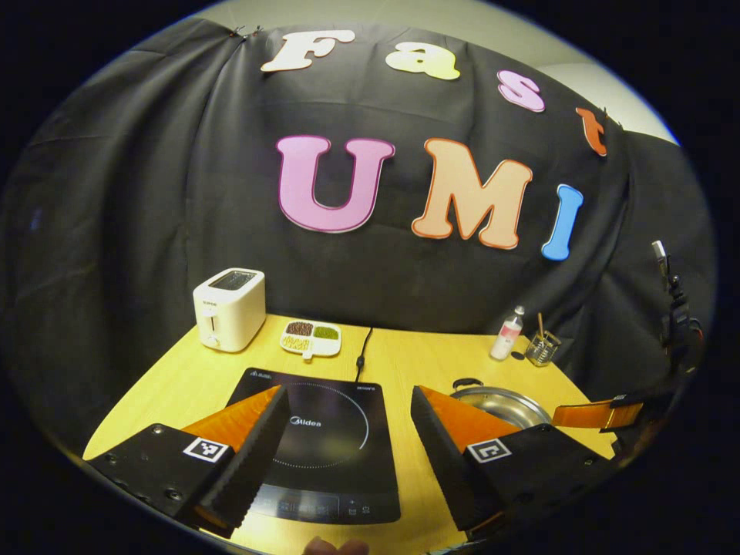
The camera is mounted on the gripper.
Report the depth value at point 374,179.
58.1 cm

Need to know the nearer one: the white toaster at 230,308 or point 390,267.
the white toaster at 230,308

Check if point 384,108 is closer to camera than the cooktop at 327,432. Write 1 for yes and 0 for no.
0

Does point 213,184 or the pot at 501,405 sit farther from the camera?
point 213,184

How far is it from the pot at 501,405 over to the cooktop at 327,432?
34.5 cm

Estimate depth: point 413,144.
54.6 cm

